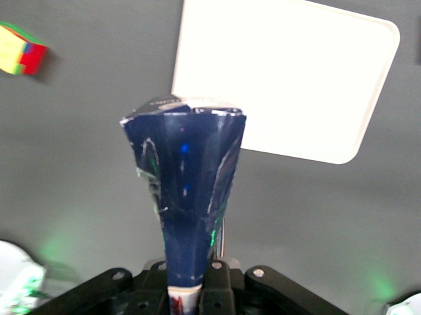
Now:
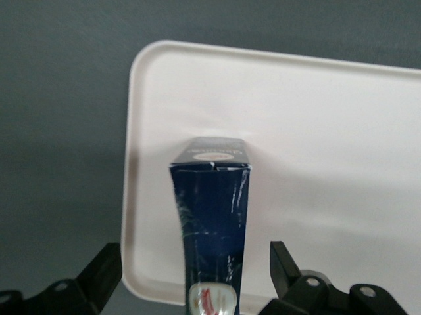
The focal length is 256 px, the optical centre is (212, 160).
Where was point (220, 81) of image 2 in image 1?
out of view
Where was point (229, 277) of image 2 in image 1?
moved
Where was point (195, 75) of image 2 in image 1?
out of view
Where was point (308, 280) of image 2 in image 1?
on the gripper
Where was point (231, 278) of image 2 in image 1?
moved
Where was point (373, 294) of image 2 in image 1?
on the gripper
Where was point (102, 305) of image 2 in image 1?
on the gripper
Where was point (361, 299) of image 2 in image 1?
on the gripper
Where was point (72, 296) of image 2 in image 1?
on the gripper
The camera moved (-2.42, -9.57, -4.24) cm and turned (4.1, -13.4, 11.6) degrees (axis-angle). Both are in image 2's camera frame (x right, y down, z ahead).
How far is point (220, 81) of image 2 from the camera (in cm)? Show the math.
Same point in image 1: out of view, so can't triangulate
Depth: about 20.7 cm
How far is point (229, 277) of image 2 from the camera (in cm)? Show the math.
Same point in image 1: it moved, so can't triangulate
Depth: about 13.5 cm
